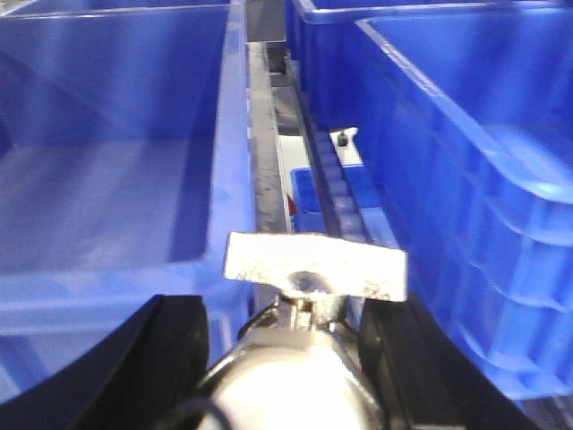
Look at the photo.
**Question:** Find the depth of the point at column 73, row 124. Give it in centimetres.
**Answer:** Its depth is about 60.8 cm.

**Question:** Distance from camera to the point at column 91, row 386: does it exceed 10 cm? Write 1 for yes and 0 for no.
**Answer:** 0

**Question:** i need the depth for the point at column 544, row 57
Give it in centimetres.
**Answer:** The point at column 544, row 57 sits about 58.5 cm away.

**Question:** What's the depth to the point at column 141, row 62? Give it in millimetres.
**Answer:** 571 mm.

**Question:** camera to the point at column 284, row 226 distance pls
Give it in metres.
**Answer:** It's roughly 0.424 m from the lens.

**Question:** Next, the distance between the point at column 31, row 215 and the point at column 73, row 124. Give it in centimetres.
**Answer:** About 16.9 cm.

